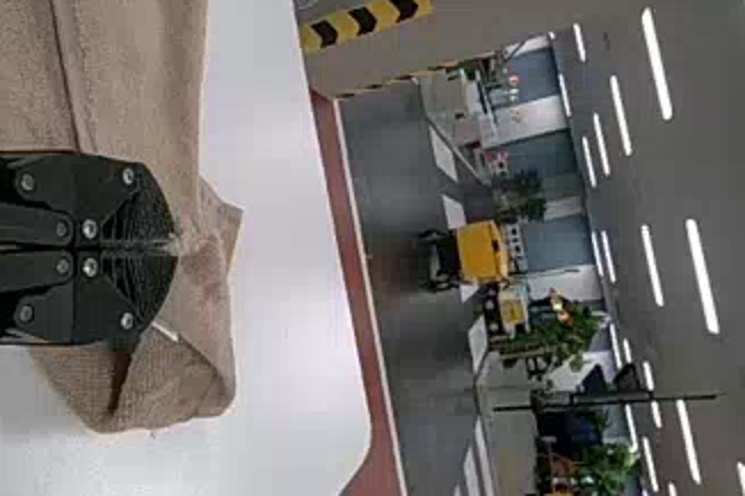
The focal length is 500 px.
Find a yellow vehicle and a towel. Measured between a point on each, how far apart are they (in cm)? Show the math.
Yellow vehicle: at (469, 250), depth ≈ 463.1 cm
Towel: at (65, 51), depth ≈ 25.9 cm
Offset in the image plane ≈ 133.2 cm
Depth offset = 463.1 - 25.9 = 437.2 cm
Total distance = √(offset in the image plane² + depth offset²) = √(133.2² + 437.2²) = 457.0 cm
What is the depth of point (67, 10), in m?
0.26
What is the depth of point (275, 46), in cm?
52.3
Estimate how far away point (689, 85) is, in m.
4.77
